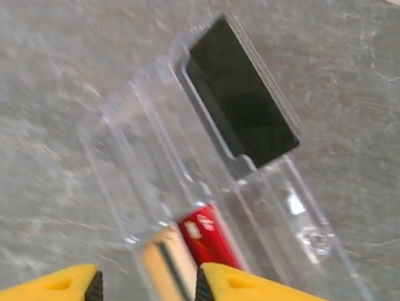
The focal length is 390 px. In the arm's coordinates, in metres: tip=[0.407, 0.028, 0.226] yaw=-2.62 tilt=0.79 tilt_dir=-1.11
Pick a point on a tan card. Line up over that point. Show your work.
Tan card: pixel (169, 281)
Going straight down, the gripper lands at: (132, 274)
Offset right in the picture ≈ 0.025 m
Offset up in the picture ≈ -0.004 m
Picture right, in the arm's axes = (cos(yaw), sin(yaw)) = (cos(-2.62), sin(-2.62)) = (-0.867, -0.498)
Picture up, in the arm's axes = (-sin(yaw), cos(yaw)) = (0.498, -0.867)
Move = offset right × picture right + offset up × picture up = 0.025 × (-0.867, -0.498) + (-0.004) × (0.498, -0.867) = (-0.024, -0.009) m
Target = tip + move = (0.407, 0.028) + (-0.024, -0.009) = (0.383, 0.019) m
Length of the move = √((-0.024)² + (-0.009)²) = 0.026 m
Lined up before the move (within 0.02 m)? 0.026 ≥ 0.02, so no
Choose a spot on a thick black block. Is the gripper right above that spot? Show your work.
Thick black block: pixel (242, 91)
Going straight down, the gripper lands at: (132, 274)
Offset right in the picture ≈ 0.063 m
Offset up in the picture ≈ 0.105 m
Picture right, in the arm's axes = (cos(yaw), sin(yaw)) = (cos(-2.62), sin(-2.62)) = (-0.867, -0.498)
Picture up, in the arm's axes = (-sin(yaw), cos(yaw)) = (0.498, -0.867)
Move = offset right × picture right + offset up × picture up = 0.063 × (-0.867, -0.498) + 0.105 × (0.498, -0.867) = (-0.002, -0.122) m
Target = tip + move = (0.407, 0.028) + (-0.002, -0.122) = (0.405, -0.094) m
Length of the move = √((-0.002)² + (-0.122)²) = 0.122 m
Lined up (within 0.02 m)? 0.122 ≥ 0.02, so no
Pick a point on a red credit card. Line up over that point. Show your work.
Red credit card: pixel (209, 239)
Going straight down, the gripper lands at: (132, 274)
Offset right in the picture ≈ 0.047 m
Offset up in the picture ≈ 0.022 m
Picture right, in the arm's axes = (cos(yaw), sin(yaw)) = (cos(-2.62), sin(-2.62)) = (-0.867, -0.498)
Picture up, in the arm's axes = (-sin(yaw), cos(yaw)) = (0.498, -0.867)
Move = offset right × picture right + offset up × picture up = 0.047 × (-0.867, -0.498) + 0.022 × (0.498, -0.867) = (-0.030, -0.042) m
Target = tip + move = (0.407, 0.028) + (-0.030, -0.042) = (0.377, -0.014) m
Length of the move = √((-0.030)² + (-0.042)²) = 0.052 m
Lined up before the move (within 0.02 m)? 0.052 ≥ 0.02, so no
